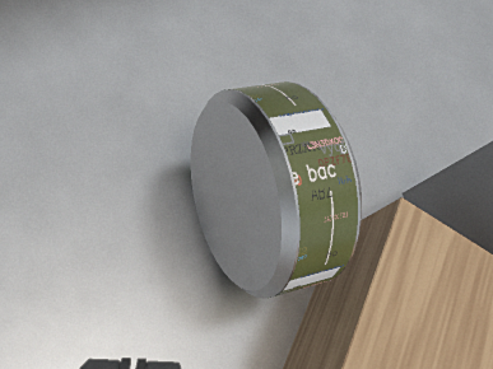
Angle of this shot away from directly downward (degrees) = 31
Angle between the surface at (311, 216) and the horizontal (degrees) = 34
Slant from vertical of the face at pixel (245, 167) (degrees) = 0
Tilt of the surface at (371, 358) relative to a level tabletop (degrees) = 0
